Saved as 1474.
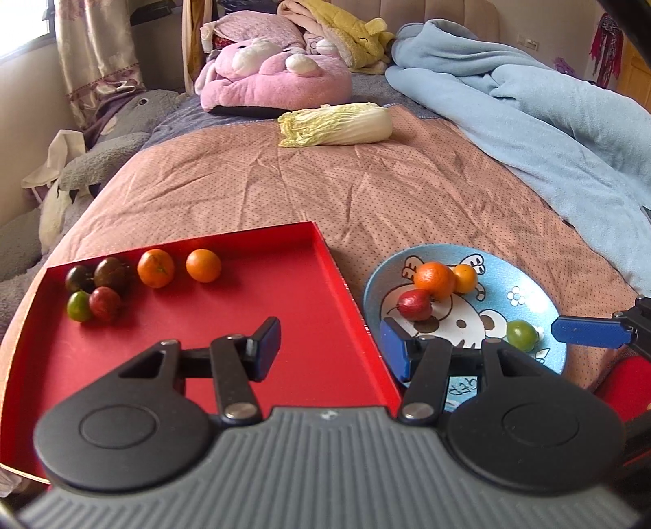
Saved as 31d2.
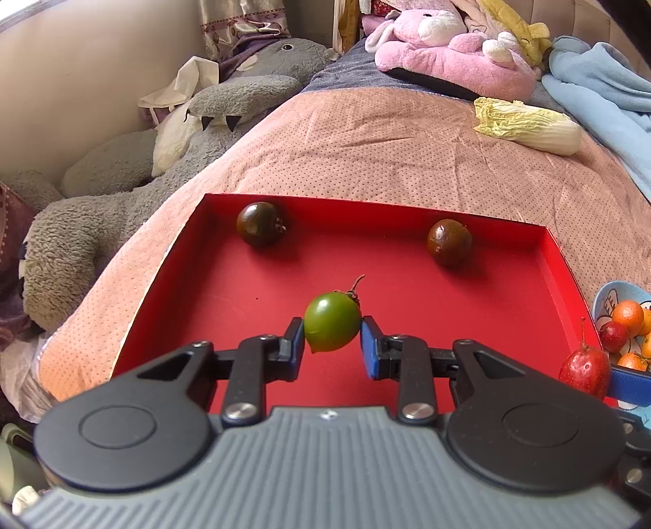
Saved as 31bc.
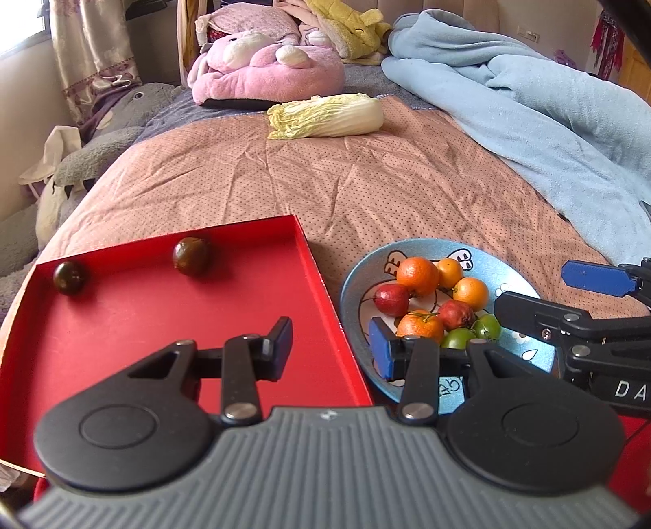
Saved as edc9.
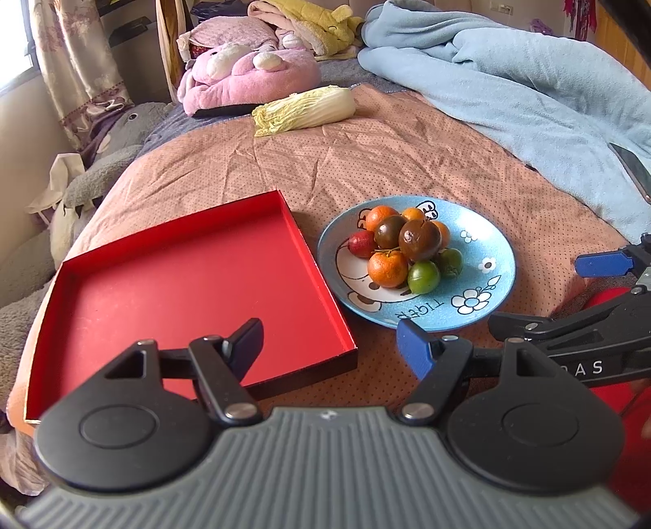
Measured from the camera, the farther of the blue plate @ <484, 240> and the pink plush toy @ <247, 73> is the pink plush toy.
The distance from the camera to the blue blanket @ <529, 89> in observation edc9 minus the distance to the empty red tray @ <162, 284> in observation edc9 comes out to 12.8 cm.
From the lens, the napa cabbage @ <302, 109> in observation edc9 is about 54.5 cm away.
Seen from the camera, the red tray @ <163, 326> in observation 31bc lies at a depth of 24.0 cm.
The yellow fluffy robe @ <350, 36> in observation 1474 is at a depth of 101.7 cm.
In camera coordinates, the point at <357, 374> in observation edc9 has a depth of 23.4 cm.
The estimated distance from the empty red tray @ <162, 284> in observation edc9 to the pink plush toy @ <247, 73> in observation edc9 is 55.0 cm.
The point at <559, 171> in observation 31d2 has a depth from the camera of 36.1 cm.
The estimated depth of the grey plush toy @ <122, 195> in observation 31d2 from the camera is 63.9 cm.
